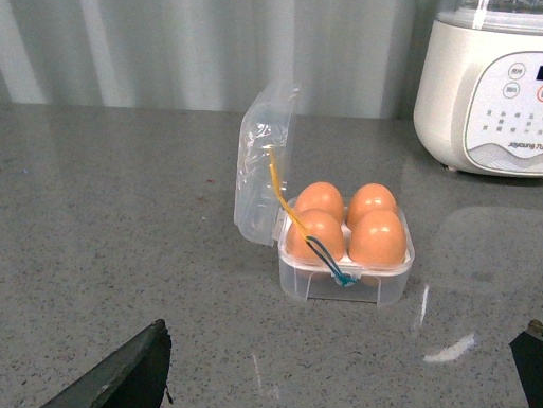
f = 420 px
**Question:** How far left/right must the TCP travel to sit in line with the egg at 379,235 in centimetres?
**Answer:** From here, 4.3 cm right.

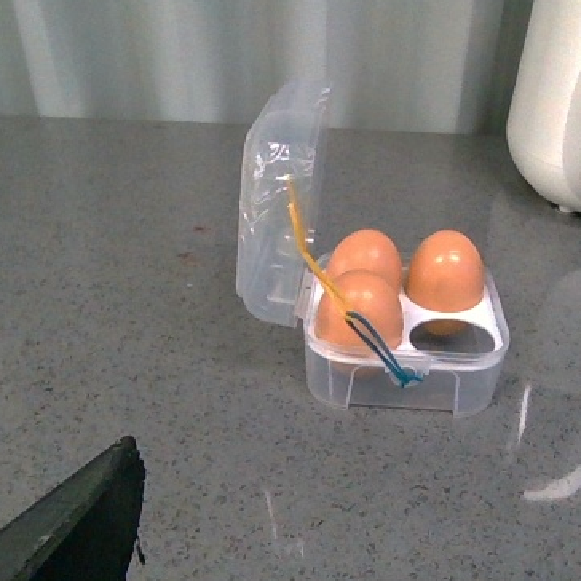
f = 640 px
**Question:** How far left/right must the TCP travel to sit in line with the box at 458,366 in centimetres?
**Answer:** From here, 4.3 cm right.

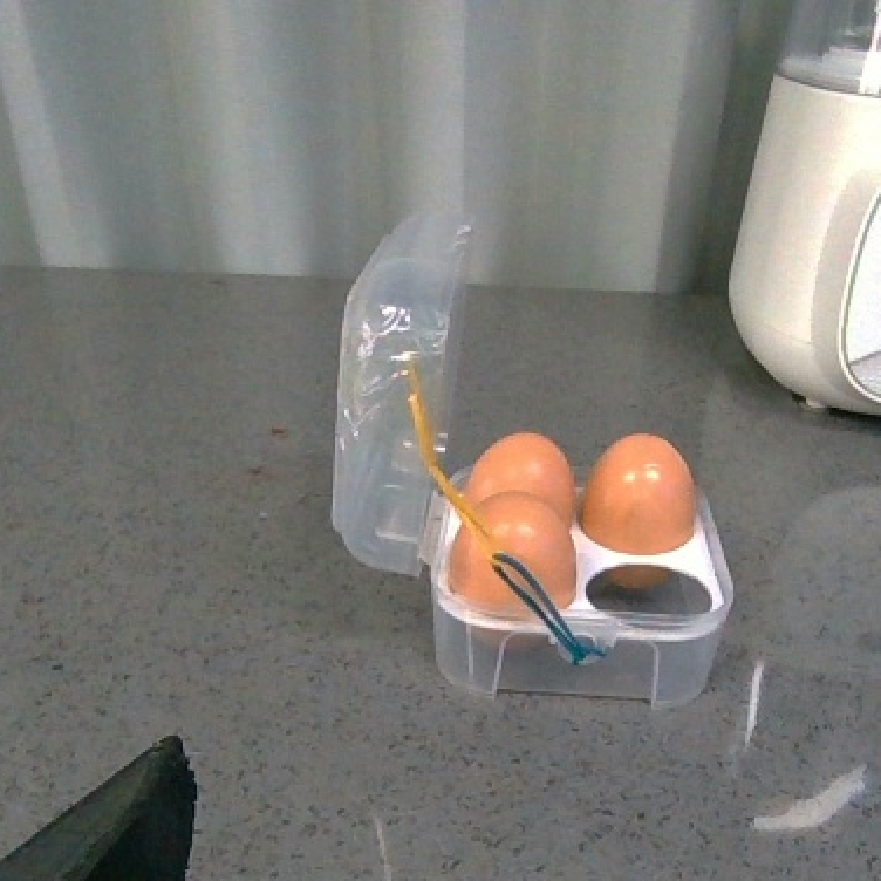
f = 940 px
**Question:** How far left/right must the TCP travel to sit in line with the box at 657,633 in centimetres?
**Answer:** From here, 4.3 cm right.

